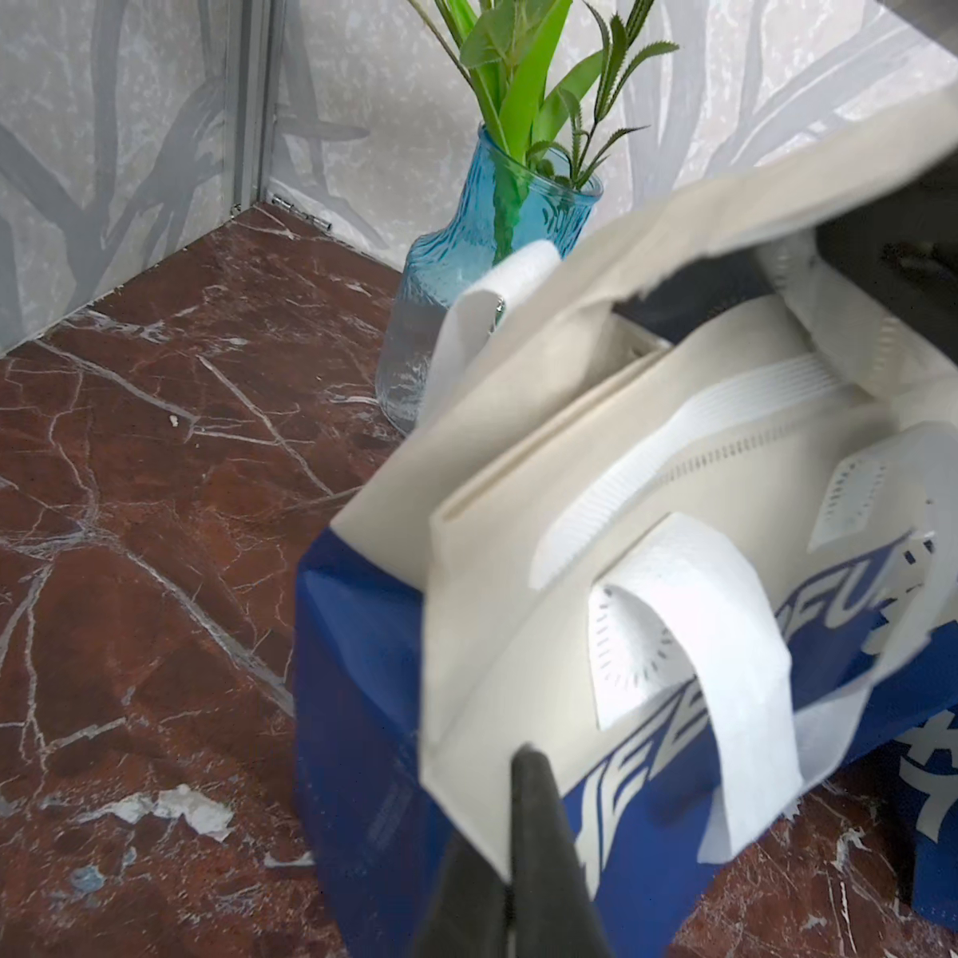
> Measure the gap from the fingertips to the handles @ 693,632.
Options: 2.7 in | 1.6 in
1.6 in
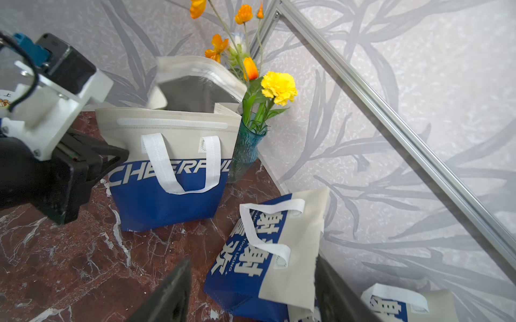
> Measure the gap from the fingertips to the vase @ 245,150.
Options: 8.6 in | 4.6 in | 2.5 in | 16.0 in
16.0 in
